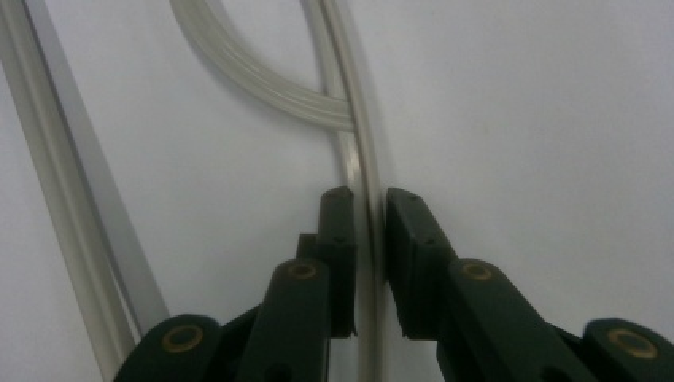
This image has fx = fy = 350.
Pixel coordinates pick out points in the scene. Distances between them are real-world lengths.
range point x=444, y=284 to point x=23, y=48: 14.6 centimeters.
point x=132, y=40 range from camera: 11.3 centimeters.
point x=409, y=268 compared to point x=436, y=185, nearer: Point x=409, y=268.
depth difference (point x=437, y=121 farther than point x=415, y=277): 3.7 centimeters.
